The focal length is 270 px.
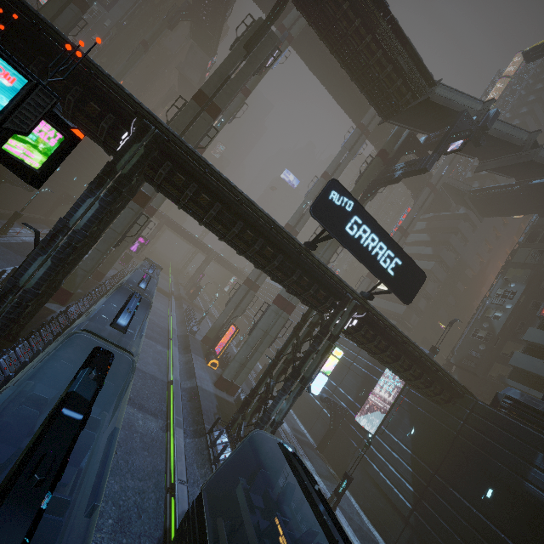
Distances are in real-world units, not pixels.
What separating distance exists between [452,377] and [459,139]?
1807 centimetres

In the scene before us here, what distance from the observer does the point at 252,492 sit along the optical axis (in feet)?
27.8

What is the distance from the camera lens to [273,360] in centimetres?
1812

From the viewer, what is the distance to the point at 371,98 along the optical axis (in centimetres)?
2314

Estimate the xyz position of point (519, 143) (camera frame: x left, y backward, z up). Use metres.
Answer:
(-24.03, -26.38, 12.49)

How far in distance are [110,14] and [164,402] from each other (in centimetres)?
5740

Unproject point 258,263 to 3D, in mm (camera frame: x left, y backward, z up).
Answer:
(706, -14570, 433)

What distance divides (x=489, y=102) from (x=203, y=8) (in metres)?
44.1

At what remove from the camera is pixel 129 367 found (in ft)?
29.0

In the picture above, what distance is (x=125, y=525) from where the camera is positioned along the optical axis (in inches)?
401

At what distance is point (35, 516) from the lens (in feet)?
10.3

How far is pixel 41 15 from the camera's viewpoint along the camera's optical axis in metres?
9.06

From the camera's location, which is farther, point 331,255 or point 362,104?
point 362,104

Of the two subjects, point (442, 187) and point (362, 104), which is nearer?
point (362, 104)

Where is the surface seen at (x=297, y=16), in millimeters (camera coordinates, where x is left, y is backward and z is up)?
(-3071, -33312, 31283)

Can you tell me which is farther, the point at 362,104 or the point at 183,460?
the point at 362,104

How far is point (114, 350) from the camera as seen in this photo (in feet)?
28.3

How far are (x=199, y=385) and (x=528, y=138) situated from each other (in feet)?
127

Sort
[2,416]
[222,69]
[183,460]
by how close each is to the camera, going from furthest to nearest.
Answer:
[222,69]
[183,460]
[2,416]

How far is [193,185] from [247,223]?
3.02 m

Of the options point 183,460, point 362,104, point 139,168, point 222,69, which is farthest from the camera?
point 362,104

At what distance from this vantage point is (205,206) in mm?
12750

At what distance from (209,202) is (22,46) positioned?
8.27 m
